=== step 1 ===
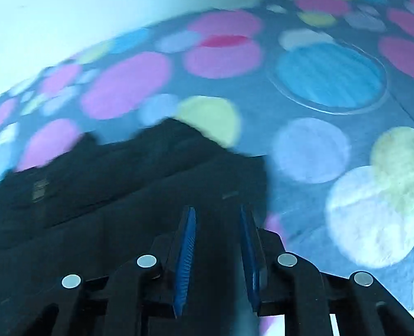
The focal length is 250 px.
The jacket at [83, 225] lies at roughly 0.196 m from the camera.
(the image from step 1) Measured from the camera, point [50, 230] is 0.213 m away.
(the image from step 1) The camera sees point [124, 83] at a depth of 0.362 m.
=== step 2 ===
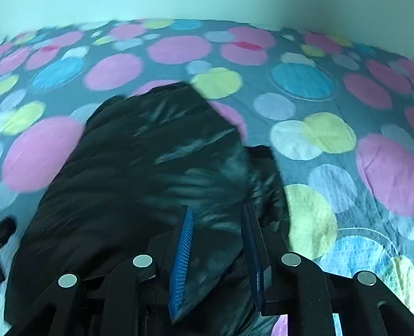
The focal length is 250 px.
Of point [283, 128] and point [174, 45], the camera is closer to point [283, 128].
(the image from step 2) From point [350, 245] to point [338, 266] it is 0.034 m.
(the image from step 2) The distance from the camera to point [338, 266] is 0.239 m.
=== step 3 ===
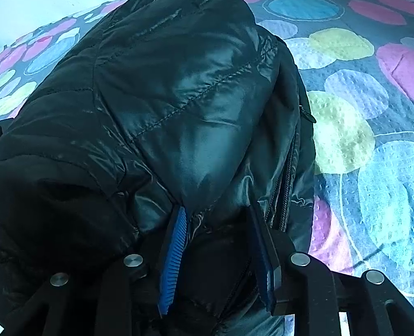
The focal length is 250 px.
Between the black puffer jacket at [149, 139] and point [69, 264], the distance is 0.061 m.
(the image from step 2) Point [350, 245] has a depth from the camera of 0.255 m.
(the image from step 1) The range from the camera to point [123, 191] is 0.216 m.
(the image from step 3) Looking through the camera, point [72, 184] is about 0.083 m away.
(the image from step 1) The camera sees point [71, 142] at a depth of 0.314 m.
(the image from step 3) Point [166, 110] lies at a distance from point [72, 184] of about 0.049 m.
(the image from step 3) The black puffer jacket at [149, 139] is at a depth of 0.102 m.
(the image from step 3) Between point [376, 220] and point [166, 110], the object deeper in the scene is point [376, 220].
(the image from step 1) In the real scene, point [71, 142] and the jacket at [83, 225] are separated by 0.165 m, point to point.
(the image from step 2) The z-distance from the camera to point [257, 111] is 0.414 m.
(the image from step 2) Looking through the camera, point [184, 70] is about 0.495 m away.
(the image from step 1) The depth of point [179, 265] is 0.077 m.
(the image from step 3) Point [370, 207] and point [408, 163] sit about 0.062 m from each other.
